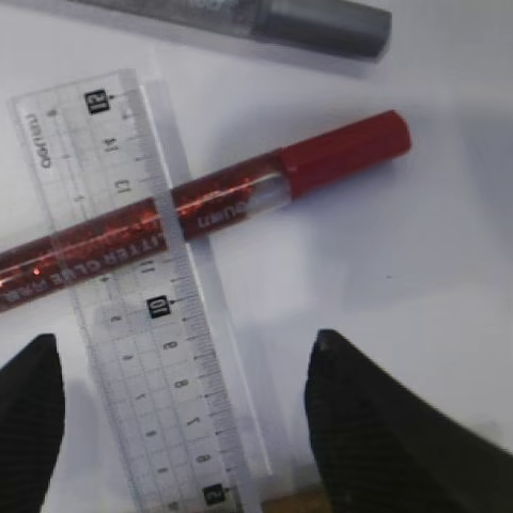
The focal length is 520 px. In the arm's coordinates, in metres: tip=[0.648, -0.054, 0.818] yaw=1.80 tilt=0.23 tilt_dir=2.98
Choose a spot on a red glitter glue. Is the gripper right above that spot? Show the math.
Red glitter glue: at (218, 199)
Going straight down, the gripper lands at: (180, 329)
Offset right in the picture ≈ 0.009 m
Offset up in the picture ≈ 0.032 m
Picture right, in the arm's axes = (cos(yaw), sin(yaw)) = (cos(1.80), sin(1.80)) = (-0.227, 0.974)
Picture up, in the arm's axes = (-sin(yaw), cos(yaw)) = (-0.974, -0.227)
Move = offset right · picture right + offset up · picture up = 0.009 · (-0.227, 0.974) + 0.032 · (-0.974, -0.227) = (-0.033, 0.002) m
Target = tip + move = (0.648, -0.054) + (-0.033, 0.002) = (0.615, -0.052) m
Length of the move = √((-0.033)² + 0.002²) = 0.033 m
Lined up (within 0.02 m)? 0.033 ≥ 0.02, so no
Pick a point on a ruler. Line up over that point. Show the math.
Ruler: at (155, 309)
Going straight down, the gripper lands at: (180, 329)
Offset right in the picture ≈ -0.006 m
Offset up in the picture ≈ 0.005 m
Picture right, in the arm's axes = (cos(yaw), sin(yaw)) = (cos(1.80), sin(1.80)) = (-0.227, 0.974)
Picture up, in the arm's axes = (-sin(yaw), cos(yaw)) = (-0.974, -0.227)
Move = offset right · picture right + offset up · picture up = -0.006 · (-0.227, 0.974) + 0.005 · (-0.974, -0.227) = (-0.004, -0.007) m
Target = tip + move = (0.648, -0.054) + (-0.004, -0.007) = (0.644, -0.061) m
Length of the move = √((-0.004)² + (-0.007)²) = 0.008 m
Lined up already (within 0.02 m)? 0.008 < 0.02, so yes
